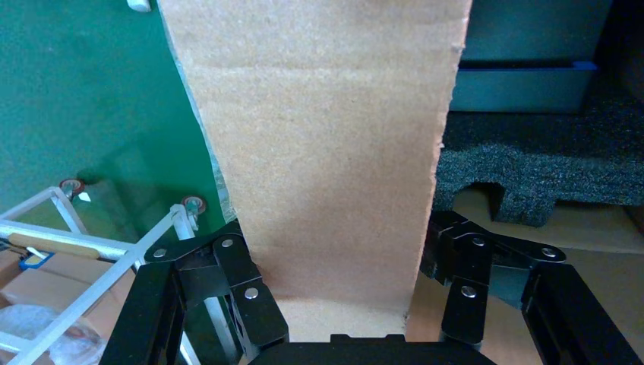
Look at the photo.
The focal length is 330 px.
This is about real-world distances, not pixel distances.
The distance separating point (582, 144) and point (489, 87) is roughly 3.5in.
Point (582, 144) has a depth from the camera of 10.4in.
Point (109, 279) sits 40.0in from the camera.
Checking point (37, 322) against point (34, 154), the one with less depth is point (37, 322).
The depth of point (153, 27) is 41.4in.
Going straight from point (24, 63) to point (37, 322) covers 39.8in.
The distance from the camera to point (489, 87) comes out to 11.9in.
